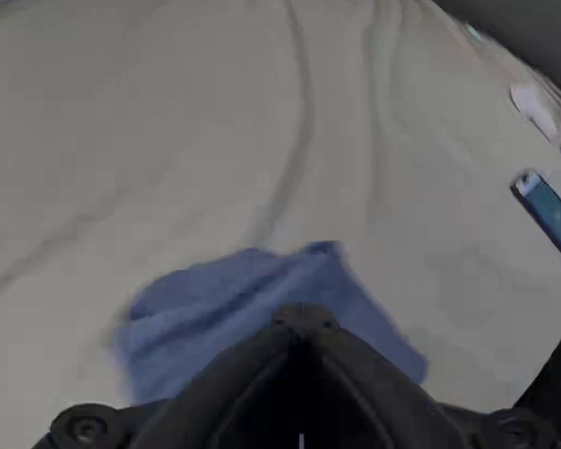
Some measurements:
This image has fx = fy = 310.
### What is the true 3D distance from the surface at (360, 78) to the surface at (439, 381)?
About 44.5 centimetres apart.

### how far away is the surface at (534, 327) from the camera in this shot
27.1 centimetres or so.

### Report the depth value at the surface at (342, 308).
Its depth is about 25.9 centimetres.

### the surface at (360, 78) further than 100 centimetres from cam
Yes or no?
no

